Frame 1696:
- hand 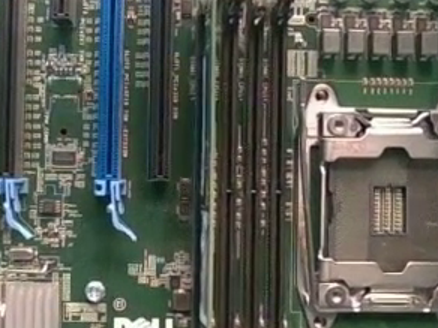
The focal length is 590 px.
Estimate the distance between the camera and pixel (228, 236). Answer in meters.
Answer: 0.246
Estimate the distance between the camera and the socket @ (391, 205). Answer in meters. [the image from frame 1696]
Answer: 0.254
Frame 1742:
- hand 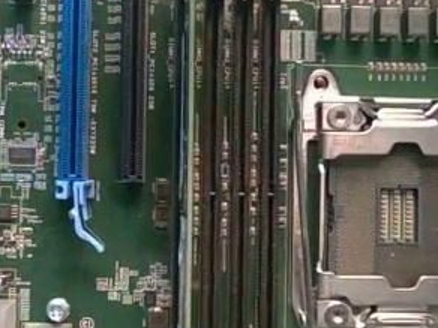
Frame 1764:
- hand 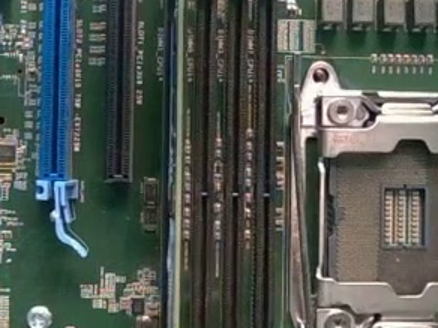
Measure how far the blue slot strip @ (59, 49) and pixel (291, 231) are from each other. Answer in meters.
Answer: 0.097
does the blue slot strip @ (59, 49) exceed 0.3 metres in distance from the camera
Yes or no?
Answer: no
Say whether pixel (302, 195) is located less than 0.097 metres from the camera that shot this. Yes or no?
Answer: no
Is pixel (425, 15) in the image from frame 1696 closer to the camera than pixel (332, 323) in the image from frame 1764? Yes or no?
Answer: no
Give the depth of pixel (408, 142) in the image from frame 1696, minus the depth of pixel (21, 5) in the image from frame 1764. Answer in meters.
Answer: 0.055
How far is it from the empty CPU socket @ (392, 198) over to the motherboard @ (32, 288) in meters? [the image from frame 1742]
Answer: 0.133
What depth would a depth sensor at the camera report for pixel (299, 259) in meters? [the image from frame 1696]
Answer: 0.249
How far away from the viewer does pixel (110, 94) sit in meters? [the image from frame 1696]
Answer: 0.236
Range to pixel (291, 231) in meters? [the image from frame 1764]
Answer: 0.201
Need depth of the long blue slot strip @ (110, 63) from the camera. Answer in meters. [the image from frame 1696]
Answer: 0.236
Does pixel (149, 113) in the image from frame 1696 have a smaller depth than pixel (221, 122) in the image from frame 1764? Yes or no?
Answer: no
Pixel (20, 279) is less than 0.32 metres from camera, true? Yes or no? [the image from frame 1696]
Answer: yes
